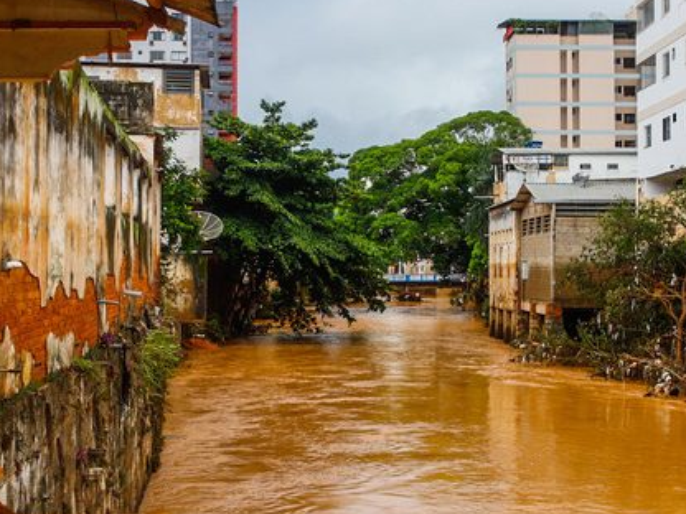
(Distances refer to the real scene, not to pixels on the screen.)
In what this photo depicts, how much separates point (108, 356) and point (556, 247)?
20.9 m

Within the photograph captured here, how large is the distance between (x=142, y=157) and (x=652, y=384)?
11545mm

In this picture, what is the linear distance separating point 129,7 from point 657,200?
2173 cm

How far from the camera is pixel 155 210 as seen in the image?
1971 centimetres

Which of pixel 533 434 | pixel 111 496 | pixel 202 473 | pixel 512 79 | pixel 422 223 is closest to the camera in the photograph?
pixel 111 496

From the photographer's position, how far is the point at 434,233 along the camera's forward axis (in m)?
48.9

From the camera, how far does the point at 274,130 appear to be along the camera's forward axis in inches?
1249

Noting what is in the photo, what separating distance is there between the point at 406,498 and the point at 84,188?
5280mm

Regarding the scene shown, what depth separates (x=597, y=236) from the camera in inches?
975

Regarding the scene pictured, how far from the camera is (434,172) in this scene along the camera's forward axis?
5093cm

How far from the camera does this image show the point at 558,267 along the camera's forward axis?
29.6 metres

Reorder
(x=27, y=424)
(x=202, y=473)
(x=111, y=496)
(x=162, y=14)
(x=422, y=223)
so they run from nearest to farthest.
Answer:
1. (x=162, y=14)
2. (x=27, y=424)
3. (x=111, y=496)
4. (x=202, y=473)
5. (x=422, y=223)

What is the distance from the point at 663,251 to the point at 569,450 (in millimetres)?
8495

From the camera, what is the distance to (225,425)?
1702 centimetres

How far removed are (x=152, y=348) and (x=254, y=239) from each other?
593 inches

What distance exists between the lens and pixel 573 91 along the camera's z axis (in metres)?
58.9

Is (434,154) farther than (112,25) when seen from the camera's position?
Yes

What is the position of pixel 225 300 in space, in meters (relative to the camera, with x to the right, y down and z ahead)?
(-3.67, 1.36, 32.94)

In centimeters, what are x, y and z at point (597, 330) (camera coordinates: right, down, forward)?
(616, 178, 2594)

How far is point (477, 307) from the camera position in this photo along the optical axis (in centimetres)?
4586

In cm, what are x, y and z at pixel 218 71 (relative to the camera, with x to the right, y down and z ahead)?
(-823, -1226, 6999)

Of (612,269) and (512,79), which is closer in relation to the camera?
(612,269)

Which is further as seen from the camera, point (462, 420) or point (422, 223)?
point (422, 223)
